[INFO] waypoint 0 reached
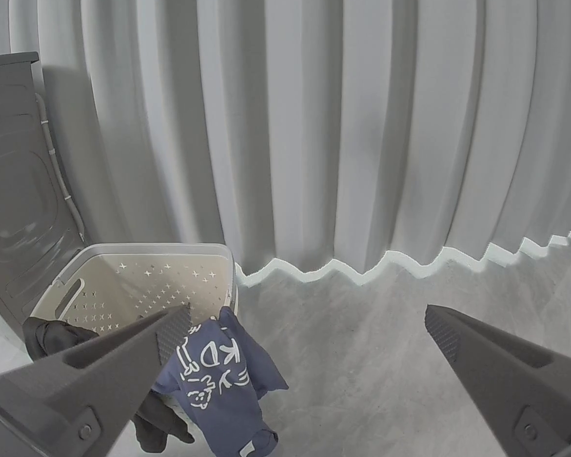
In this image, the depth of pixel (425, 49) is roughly 51.2cm.
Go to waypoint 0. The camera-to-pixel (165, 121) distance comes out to 61.6cm.
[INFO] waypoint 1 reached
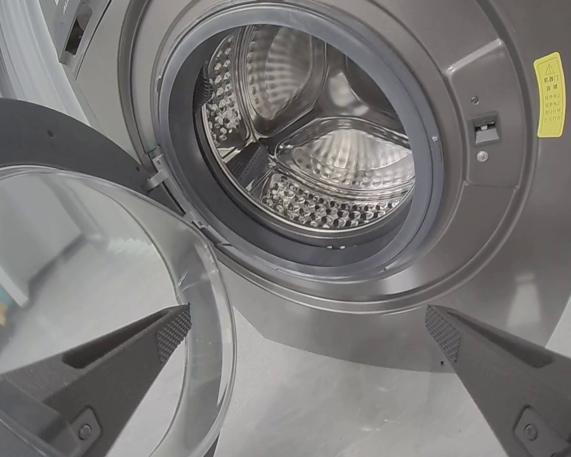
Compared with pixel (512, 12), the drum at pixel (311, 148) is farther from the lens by 46.5cm.
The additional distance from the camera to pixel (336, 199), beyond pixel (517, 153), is 34.3cm.
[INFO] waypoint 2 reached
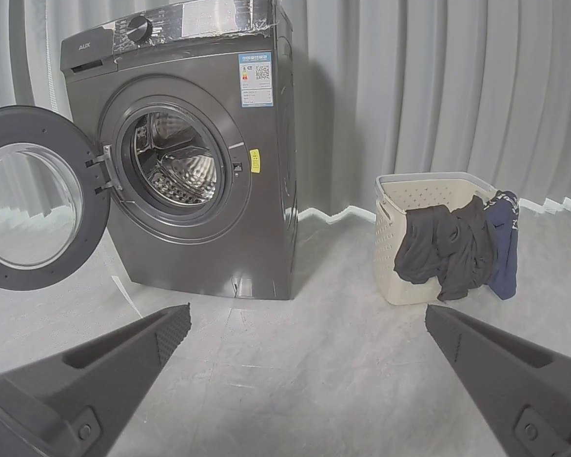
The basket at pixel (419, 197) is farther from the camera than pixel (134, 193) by 14.3cm.
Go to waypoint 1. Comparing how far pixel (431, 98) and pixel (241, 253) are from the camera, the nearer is pixel (431, 98).
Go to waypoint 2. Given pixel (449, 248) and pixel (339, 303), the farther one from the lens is pixel (339, 303).
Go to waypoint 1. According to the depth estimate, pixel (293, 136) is 54.5cm from the camera.
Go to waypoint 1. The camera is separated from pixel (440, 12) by 9.7cm.
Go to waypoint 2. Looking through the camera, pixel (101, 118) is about 53.6cm away.
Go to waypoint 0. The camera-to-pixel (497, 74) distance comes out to 49.8cm.
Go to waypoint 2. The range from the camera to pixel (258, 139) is 52.1cm.
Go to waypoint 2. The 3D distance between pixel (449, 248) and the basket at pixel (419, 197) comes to 29.5cm.
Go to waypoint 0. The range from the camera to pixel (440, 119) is 59.1cm.
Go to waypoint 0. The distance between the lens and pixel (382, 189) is 70.2cm.
